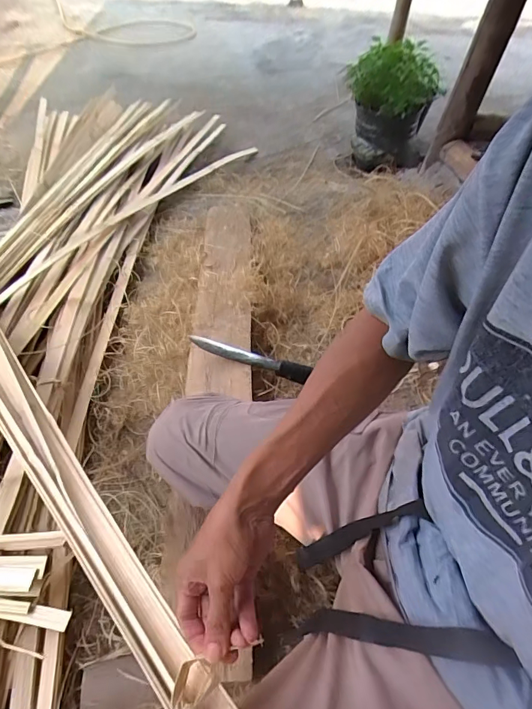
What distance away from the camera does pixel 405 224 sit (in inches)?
41.93

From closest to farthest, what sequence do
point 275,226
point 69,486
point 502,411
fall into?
point 502,411 → point 69,486 → point 275,226

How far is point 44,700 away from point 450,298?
66.5 centimetres

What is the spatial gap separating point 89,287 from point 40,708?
741 mm

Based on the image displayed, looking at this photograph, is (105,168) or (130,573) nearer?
(130,573)

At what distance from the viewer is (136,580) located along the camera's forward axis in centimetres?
45.1

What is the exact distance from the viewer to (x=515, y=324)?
0.254 metres

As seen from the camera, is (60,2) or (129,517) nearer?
(129,517)

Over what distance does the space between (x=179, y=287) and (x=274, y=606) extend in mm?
727

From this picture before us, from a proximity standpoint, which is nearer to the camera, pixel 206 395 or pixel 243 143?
pixel 206 395

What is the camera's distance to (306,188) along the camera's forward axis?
1.498 metres

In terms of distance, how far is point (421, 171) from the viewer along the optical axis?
1425mm

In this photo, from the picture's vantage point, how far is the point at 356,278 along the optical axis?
43.44 inches

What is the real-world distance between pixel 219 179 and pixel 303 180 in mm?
304

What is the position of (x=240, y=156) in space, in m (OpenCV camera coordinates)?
(-0.095, -0.734, 1.588)

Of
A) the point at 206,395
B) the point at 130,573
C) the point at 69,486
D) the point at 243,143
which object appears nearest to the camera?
the point at 130,573

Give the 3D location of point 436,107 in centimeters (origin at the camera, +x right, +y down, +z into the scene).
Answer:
(67.5, -98.0, 169.6)

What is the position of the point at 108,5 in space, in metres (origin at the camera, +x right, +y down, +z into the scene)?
(-0.669, -1.491, 1.824)

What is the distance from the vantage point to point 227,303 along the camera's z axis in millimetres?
945

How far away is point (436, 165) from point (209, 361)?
3.434ft

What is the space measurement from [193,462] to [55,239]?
0.742 metres

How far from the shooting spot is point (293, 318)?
3.355 feet

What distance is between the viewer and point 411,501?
16.90 inches
